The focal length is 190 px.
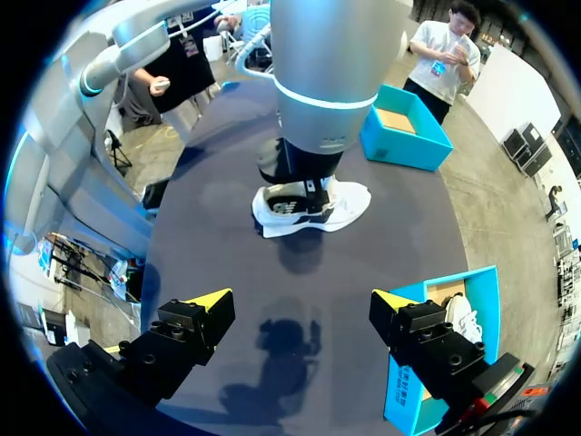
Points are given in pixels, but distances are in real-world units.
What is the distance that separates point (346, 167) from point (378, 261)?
0.29 metres

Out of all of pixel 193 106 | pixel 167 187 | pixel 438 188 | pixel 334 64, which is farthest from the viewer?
pixel 193 106

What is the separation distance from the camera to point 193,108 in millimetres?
777

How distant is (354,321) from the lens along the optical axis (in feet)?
1.25

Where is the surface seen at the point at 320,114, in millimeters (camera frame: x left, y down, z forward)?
(-14, -88, 137)

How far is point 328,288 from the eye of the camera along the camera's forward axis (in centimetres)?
41.0

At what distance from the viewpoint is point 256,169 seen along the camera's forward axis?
1.745 feet

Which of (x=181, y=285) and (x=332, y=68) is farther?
(x=181, y=285)

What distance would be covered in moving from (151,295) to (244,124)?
640 mm

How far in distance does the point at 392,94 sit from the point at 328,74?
2.696ft

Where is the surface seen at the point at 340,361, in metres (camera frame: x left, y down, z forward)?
(-0.084, 0.307, 0.340)

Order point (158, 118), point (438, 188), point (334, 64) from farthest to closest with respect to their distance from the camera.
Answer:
point (158, 118) > point (438, 188) > point (334, 64)

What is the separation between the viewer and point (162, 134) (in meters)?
1.67

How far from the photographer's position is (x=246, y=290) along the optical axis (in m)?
0.40

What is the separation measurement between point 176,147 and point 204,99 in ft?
3.65

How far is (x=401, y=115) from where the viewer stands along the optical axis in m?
0.73

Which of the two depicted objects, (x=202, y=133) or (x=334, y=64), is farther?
(x=202, y=133)

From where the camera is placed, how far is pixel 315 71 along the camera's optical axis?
0.10m

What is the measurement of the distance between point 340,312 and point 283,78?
0.42 metres

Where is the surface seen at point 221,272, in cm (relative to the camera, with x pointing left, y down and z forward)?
(19.1, 11.6, 40.6)

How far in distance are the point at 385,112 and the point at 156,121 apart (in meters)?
2.71

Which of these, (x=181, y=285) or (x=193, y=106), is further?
(x=193, y=106)

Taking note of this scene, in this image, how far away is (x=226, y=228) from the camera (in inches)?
17.79
